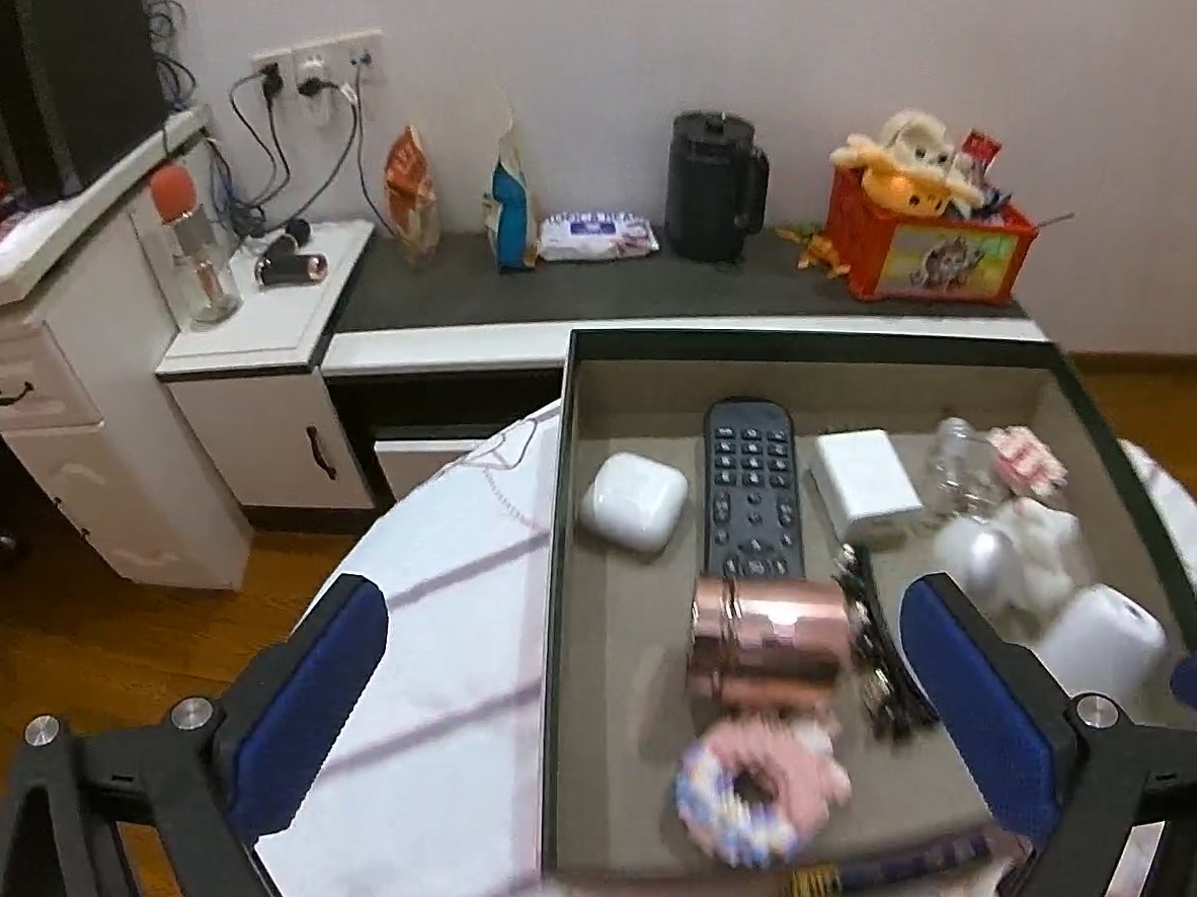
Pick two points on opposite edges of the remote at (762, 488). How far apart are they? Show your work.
Real size ≈ 4.3 cm
Endpoints: (706, 488), (798, 488)
Apparent size = 798 − 706 = 92 px
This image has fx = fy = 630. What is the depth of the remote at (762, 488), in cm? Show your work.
Depth = focal length × real size ÷ apparent size = 630 × 4.3 ÷ 92 = 29.4 cm
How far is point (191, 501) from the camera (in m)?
0.853
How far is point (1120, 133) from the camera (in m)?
0.975
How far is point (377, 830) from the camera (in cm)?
17.6
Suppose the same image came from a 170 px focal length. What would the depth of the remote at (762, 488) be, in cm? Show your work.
Depth = focal length × real size ÷ apparent size = 170 × 4.3 ÷ 92 = 7.9 cm
